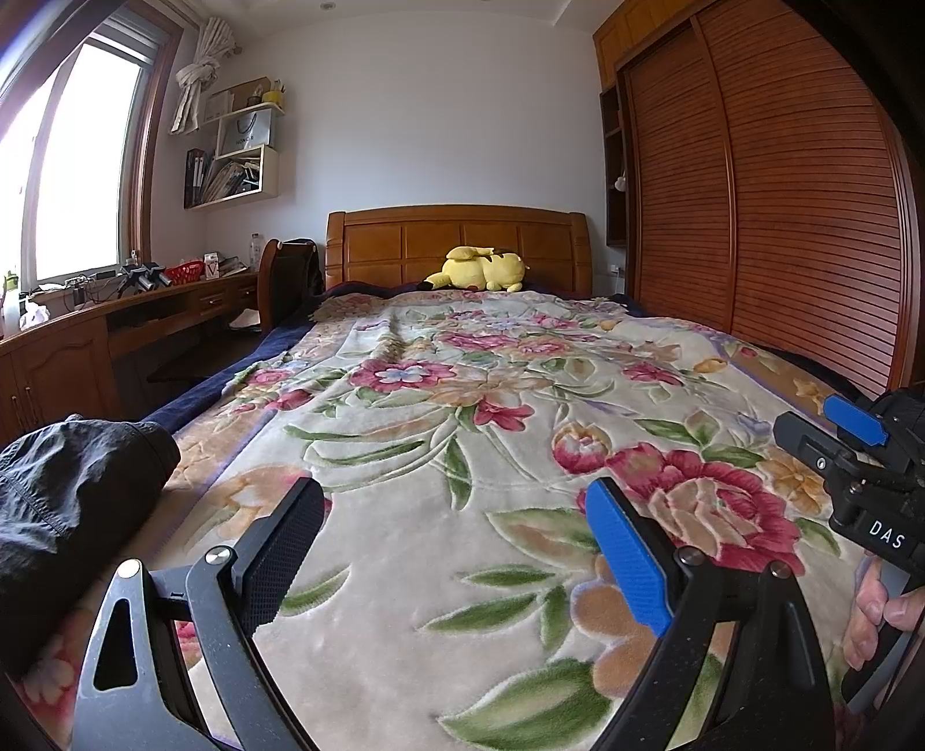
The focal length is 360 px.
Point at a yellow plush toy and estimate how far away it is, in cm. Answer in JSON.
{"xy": [470, 267], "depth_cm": 161.7}
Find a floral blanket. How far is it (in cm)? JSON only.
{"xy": [454, 608], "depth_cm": 23.4}
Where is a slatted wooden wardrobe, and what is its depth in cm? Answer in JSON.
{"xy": [721, 163], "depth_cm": 82.0}
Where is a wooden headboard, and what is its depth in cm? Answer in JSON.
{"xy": [396, 246], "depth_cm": 178.0}
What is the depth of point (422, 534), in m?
0.308
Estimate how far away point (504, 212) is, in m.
1.814
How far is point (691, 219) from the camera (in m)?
1.090
